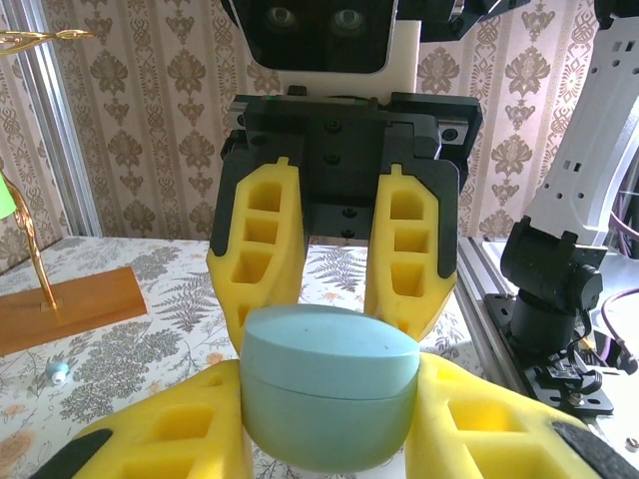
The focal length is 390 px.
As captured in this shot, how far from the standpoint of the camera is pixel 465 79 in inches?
24.84

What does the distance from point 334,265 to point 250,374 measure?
56.4 centimetres

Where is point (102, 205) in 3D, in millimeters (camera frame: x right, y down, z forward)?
(-451, -72, 789)

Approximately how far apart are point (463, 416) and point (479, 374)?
390 millimetres

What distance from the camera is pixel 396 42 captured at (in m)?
0.12

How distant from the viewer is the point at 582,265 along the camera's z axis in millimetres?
366

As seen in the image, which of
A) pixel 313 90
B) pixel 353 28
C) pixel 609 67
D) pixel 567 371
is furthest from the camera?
pixel 567 371

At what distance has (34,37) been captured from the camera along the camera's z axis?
1.269 ft

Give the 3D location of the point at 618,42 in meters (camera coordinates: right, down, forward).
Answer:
(0.254, -0.170, 0.332)

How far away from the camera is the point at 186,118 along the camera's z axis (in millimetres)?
698

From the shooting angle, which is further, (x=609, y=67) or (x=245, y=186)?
(x=609, y=67)

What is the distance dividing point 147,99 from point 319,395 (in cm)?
75.2

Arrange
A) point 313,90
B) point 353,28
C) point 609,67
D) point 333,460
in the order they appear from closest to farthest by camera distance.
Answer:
1. point 333,460
2. point 353,28
3. point 313,90
4. point 609,67

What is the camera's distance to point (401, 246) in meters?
0.12

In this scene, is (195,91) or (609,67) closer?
(609,67)

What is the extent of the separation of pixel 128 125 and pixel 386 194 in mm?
730

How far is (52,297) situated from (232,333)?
0.51 metres

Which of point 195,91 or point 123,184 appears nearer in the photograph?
point 195,91

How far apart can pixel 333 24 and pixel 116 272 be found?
582 millimetres

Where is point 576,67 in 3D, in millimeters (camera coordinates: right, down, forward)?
(401, -273, 608)

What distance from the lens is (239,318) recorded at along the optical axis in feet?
0.38

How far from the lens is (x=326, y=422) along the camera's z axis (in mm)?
68

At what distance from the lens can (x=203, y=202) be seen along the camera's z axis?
0.76 meters
